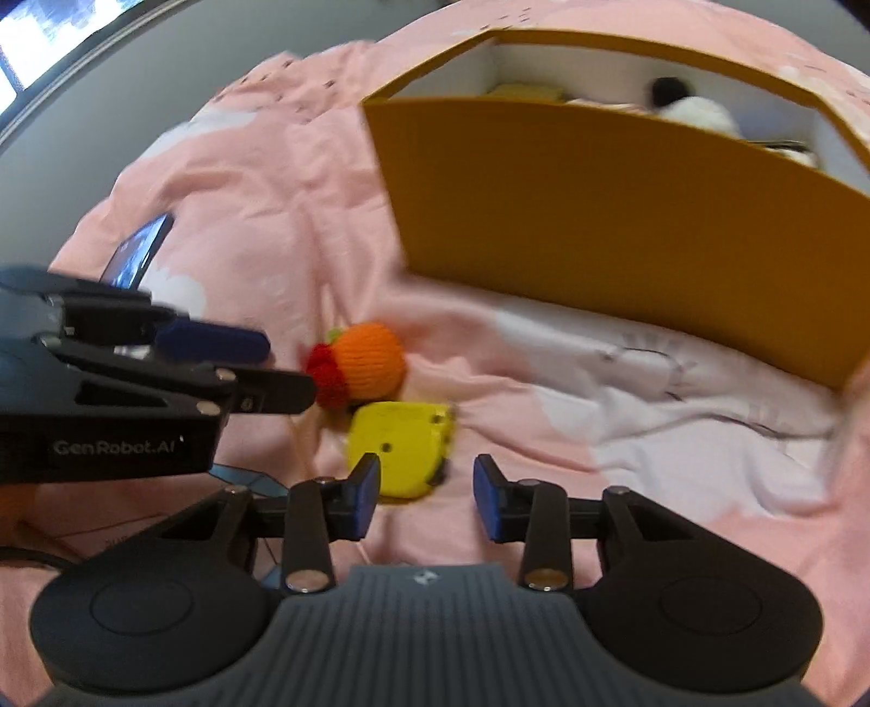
Prompt: Starting at the middle of the photo, does the path to the orange box located at (651, 219) head towards or away from the right border?
Response: towards

Prompt: Should a person facing the camera turn left to look at the orange box located at (651, 219)?
Response: yes

